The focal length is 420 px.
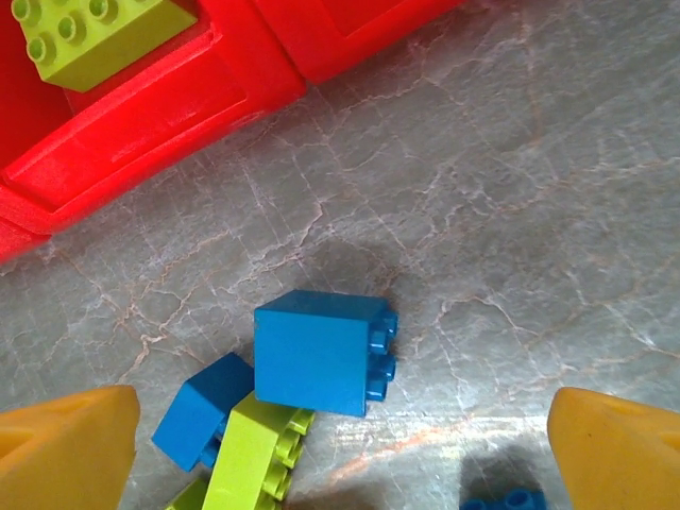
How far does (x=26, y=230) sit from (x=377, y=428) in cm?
15.6

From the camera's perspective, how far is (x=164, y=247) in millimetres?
181

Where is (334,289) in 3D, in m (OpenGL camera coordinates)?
(-0.004, -0.015, -0.160)

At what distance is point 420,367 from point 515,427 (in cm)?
3.9

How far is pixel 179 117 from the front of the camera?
12.7 cm

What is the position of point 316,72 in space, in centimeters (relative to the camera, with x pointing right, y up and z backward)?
(-0.8, 5.1, -11.8)

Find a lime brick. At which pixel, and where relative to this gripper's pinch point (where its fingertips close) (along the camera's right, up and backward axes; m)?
(250, 457), offset (-0.033, -0.036, -0.050)

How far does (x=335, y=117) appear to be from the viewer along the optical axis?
152 millimetres

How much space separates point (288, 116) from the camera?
0.157 meters

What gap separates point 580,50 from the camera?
12.7 cm

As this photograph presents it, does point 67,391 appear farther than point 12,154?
Yes

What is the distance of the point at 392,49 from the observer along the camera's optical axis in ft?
0.469

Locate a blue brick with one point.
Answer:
(319,351)

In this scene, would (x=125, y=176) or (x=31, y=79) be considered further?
(x=31, y=79)

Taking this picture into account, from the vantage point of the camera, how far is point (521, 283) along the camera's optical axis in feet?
0.458

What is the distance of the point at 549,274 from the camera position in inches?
5.39

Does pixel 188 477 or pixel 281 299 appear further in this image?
pixel 188 477

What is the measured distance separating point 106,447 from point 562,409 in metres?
0.094

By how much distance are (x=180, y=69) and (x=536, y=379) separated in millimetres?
150
